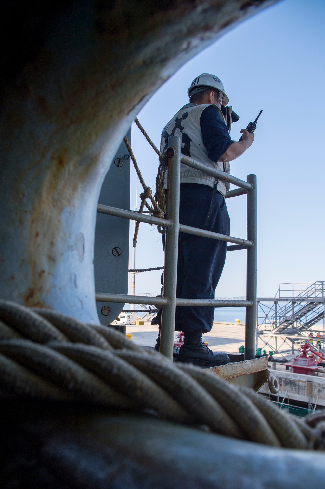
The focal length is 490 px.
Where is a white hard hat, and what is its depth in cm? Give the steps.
Location: (207, 82)
Edge pixels: (192, 81), (224, 90)
Size in pixels = √((224 - 192)² + (90 - 81)²) = 33 px
Actual size ≈ 21.9 cm
Distance = focal length · actual size / size in pixels = 490 · 21.9 / 33 = 325.2 cm
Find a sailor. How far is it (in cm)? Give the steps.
Location: (202, 210)
Edge pixels: (195, 363), (207, 75)
Size in pixels = √((207 - 195)² + (363 - 75)²) = 288 px
Actual size ≈ 174.9 cm
Distance = focal length · actual size / size in pixels = 490 · 174.9 / 288 = 297.6 cm
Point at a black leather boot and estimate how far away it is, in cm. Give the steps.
Location: (200, 352)
Edge pixels: (181, 345), (228, 362)
Size in pixels = √((228 - 181)² + (362 - 345)²) = 50 px
Actual size ≈ 29.3 cm
Distance = focal length · actual size / size in pixels = 490 · 29.3 / 50 = 287.1 cm
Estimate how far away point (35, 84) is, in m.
1.345
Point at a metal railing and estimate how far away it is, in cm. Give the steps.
Location: (174, 245)
Edge pixels: (172, 357), (176, 136)
Size in pixels = √((176 - 172)² + (357 - 136)²) = 221 px
Actual size ≈ 120.1 cm
Distance = focal length · actual size / size in pixels = 490 · 120.1 / 221 = 266.3 cm
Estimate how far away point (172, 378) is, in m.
1.212
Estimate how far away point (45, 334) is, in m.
1.274
